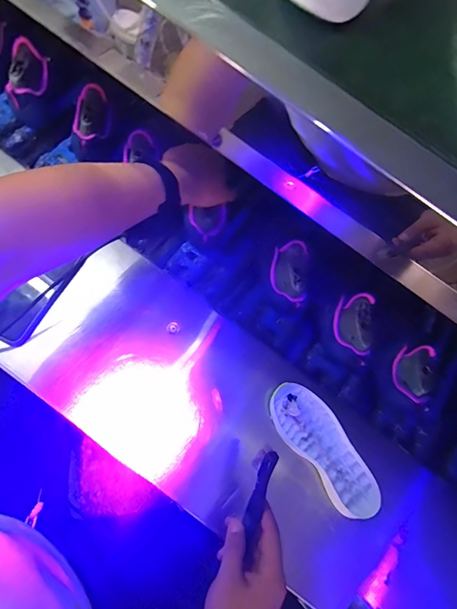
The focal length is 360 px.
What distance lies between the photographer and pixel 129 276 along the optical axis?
2.305ft

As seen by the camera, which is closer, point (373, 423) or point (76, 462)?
point (373, 423)

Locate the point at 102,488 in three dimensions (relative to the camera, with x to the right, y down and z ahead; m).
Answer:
(-0.385, 0.565, 1.111)

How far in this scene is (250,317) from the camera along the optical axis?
2.004 feet

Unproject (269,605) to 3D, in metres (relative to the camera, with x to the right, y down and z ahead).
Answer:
(0.041, 0.300, 0.360)

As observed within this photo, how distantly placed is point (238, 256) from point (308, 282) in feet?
0.431

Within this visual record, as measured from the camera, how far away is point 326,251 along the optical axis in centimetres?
64.6

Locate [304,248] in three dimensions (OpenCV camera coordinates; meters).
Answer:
(0.116, -0.086, 0.554)

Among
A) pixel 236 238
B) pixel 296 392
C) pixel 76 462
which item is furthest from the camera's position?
pixel 76 462

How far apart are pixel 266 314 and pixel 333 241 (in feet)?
0.594

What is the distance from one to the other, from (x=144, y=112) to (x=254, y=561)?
638 millimetres

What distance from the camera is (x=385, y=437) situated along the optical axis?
1.920ft

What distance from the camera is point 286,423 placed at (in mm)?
514

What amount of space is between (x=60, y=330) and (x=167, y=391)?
0.342m

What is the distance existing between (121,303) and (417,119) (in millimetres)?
586

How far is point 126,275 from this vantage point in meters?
0.701

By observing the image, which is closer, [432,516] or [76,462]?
[432,516]

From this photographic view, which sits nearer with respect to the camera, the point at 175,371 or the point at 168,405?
the point at 168,405

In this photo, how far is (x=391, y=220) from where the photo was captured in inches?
23.38

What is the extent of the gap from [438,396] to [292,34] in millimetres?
611

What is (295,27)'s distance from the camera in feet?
0.999

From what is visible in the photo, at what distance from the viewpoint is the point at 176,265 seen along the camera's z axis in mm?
610

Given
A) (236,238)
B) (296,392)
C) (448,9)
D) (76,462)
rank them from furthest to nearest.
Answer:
1. (76,462)
2. (236,238)
3. (296,392)
4. (448,9)
